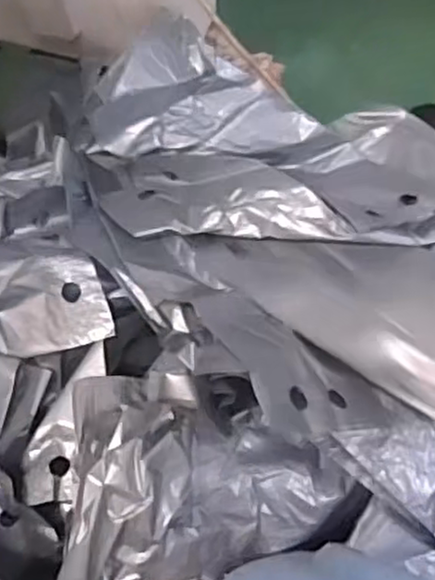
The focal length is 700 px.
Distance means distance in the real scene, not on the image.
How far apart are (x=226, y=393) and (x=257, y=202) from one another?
20.8 cm

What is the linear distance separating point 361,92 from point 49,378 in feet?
1.811

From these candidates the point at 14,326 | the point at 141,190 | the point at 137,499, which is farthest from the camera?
the point at 141,190

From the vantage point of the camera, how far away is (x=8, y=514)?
2.029ft

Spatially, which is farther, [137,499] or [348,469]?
[348,469]

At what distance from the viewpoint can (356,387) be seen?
58.7 centimetres

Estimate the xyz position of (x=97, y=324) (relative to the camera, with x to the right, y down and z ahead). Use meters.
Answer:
(-0.109, 0.031, 0.631)

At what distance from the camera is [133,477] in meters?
0.536

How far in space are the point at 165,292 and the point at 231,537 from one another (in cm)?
23.1

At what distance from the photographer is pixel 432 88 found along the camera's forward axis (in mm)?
917

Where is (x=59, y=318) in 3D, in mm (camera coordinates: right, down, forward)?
(-145, 26, 640)

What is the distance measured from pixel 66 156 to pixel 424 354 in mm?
391

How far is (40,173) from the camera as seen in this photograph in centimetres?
71.6

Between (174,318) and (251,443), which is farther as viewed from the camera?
(174,318)

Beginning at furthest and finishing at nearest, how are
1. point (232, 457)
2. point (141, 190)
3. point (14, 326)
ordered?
point (141, 190), point (14, 326), point (232, 457)

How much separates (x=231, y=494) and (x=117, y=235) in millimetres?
281

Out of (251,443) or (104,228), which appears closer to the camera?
(251,443)

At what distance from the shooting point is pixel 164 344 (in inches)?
26.54

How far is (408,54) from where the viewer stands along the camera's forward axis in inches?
37.18

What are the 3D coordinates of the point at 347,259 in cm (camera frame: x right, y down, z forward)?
(11.9, -2.8, 63.4)

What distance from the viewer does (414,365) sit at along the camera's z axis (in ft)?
1.867

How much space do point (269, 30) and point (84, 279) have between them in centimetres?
49.9

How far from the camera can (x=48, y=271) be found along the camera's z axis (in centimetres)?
62.3
